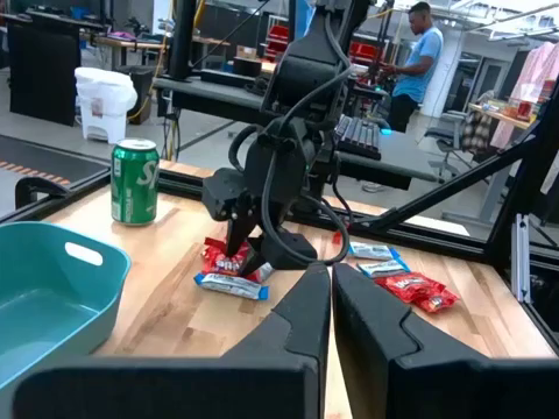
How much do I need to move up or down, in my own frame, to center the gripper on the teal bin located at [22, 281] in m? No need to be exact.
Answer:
0.14 m down
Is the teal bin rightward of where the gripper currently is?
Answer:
No
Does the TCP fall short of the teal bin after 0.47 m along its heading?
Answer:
No
